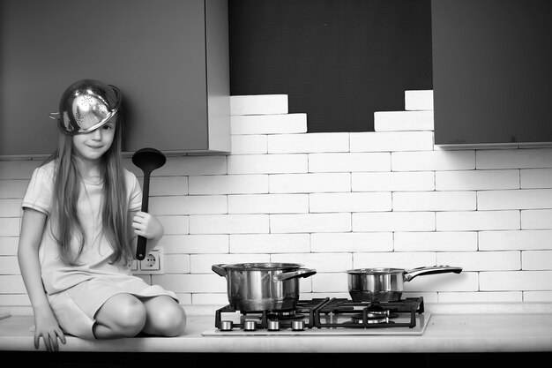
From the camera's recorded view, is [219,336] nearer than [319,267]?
Yes

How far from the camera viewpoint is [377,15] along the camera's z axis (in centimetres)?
320

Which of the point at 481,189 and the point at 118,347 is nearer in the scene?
the point at 118,347

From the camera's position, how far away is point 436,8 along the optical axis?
278 centimetres

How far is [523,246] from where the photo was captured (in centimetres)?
316

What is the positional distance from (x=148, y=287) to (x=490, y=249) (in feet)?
4.09

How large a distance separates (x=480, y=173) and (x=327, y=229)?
23.3 inches

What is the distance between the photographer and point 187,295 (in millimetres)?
3307

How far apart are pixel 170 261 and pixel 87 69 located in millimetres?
827

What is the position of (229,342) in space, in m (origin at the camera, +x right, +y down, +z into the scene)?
(-0.14, 0.47, 2.58)

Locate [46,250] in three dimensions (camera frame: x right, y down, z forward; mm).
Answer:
(-742, 214, 2816)

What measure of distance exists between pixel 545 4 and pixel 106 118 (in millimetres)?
1427

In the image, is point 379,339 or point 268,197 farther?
point 268,197

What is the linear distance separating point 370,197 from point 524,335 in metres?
0.87

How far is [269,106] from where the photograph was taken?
325cm

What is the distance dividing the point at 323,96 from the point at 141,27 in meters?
0.74

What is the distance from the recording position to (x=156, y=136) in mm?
2885

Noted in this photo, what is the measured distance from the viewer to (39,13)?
2904 millimetres

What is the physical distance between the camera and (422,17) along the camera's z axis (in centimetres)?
318

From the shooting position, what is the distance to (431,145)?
125 inches

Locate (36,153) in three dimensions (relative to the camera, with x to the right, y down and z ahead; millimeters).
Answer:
(-806, -101, 2936)
